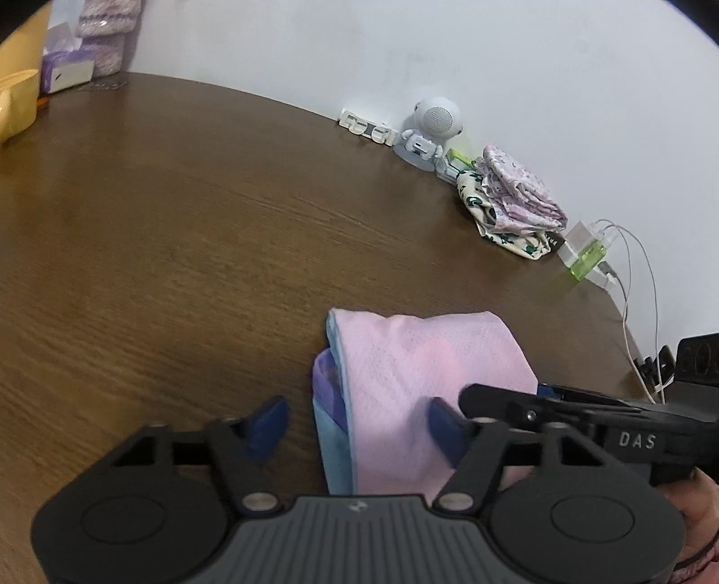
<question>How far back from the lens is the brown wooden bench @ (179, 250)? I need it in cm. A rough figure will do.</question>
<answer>21 centimetres</answer>
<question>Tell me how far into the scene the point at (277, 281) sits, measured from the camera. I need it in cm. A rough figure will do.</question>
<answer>23 centimetres</answer>
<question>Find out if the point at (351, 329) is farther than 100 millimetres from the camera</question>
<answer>Yes</answer>
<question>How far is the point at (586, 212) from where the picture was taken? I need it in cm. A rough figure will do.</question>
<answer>60 centimetres</answer>
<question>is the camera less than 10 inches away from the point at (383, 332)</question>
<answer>Yes</answer>
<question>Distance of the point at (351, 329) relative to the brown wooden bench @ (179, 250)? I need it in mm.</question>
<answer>138 millimetres</answer>
